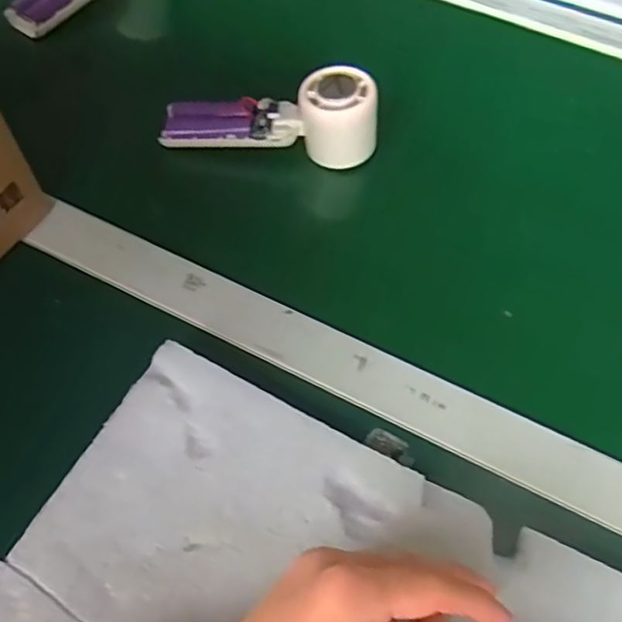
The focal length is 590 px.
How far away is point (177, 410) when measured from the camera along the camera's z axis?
1.099ft

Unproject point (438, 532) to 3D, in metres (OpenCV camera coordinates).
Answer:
(0.067, 0.117, 0.313)

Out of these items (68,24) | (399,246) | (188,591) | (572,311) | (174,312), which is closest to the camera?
(188,591)

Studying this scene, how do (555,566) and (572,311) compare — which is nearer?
(555,566)

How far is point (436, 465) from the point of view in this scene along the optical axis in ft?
1.127

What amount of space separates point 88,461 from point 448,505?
19.6 cm

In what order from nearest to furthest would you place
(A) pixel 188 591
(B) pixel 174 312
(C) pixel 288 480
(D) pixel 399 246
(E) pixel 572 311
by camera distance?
1. (A) pixel 188 591
2. (C) pixel 288 480
3. (B) pixel 174 312
4. (E) pixel 572 311
5. (D) pixel 399 246

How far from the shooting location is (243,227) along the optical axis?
1.535 ft

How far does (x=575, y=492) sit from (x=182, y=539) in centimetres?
21.5

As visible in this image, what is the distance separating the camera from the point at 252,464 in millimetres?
327

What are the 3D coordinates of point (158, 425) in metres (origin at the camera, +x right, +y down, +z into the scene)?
(-0.084, 0.063, 0.330)

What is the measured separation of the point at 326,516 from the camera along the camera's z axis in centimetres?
31.4

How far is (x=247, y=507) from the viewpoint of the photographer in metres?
0.317

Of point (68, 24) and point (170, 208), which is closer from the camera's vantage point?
point (170, 208)

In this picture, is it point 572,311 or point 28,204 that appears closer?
point 28,204

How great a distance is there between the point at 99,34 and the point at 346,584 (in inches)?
21.95

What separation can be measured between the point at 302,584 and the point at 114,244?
274 mm

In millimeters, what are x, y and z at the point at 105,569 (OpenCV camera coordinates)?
(-101, 127, 292)

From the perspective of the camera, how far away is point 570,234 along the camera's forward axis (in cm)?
49.4

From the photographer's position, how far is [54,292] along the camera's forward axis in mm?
390

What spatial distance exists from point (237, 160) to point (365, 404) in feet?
0.762

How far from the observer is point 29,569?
0.960 ft

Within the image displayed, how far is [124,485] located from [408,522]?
152 millimetres
